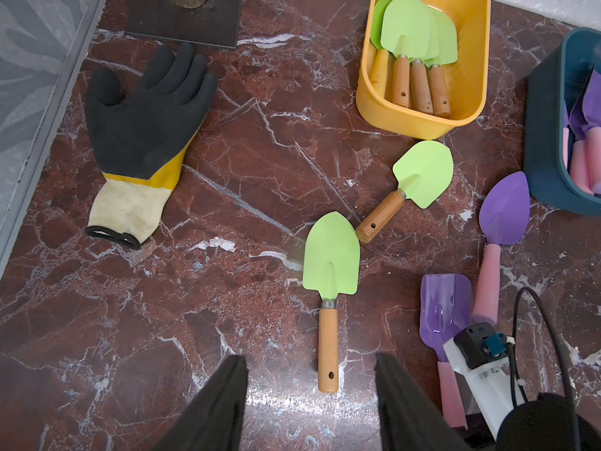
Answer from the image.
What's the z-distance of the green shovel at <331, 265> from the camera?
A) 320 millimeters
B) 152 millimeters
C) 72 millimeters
A
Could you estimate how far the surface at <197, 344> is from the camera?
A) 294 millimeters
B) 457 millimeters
A
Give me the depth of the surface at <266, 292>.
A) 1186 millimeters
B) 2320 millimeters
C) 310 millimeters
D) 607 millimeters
C
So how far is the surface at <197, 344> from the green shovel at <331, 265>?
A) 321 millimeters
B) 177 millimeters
B
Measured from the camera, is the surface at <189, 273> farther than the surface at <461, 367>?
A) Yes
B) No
A
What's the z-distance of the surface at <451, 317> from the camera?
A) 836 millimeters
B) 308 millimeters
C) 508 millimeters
B
